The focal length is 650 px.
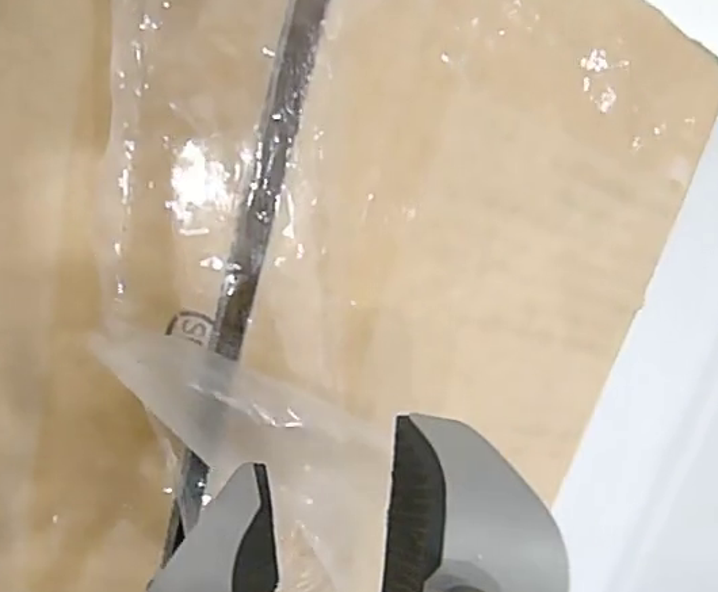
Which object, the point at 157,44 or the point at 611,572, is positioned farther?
the point at 611,572

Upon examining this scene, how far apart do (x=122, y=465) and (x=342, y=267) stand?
2.39 inches

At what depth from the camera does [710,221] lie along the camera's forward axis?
1.224 metres

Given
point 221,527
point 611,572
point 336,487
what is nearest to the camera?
point 221,527

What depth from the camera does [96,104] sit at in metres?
0.122

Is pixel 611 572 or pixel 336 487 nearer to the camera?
pixel 336 487

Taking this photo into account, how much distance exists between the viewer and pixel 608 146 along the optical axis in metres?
0.165

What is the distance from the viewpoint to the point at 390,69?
12.8 cm

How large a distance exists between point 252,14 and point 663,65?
0.333ft

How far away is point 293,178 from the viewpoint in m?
0.125

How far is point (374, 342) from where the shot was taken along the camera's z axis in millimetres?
146

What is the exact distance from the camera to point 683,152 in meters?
0.179

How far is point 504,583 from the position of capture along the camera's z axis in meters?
0.076

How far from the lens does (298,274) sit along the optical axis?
13.1cm

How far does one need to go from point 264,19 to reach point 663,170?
111 millimetres

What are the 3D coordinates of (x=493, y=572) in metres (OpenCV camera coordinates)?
(0.016, 0.035, 0.077)

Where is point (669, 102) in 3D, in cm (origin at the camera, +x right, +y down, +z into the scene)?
(7.5, -4.5, 17.1)

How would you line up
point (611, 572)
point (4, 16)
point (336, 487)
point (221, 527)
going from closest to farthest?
point (221, 527) < point (4, 16) < point (336, 487) < point (611, 572)

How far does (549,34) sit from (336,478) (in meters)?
0.106

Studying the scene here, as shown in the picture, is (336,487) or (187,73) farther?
(336,487)

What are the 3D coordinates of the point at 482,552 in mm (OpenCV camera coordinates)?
(15, 33, 78)

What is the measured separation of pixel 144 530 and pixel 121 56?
91mm

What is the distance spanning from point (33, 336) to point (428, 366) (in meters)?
0.084
